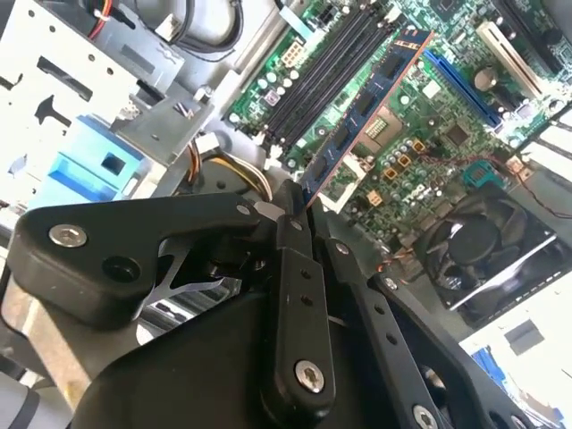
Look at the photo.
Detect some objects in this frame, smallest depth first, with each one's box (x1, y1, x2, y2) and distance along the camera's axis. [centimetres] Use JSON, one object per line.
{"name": "black cooling fan", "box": [414, 183, 571, 326], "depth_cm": 27.4}
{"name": "black cable", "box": [176, 0, 244, 54], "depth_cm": 30.8}
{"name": "green motherboard", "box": [228, 0, 572, 251], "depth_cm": 35.3}

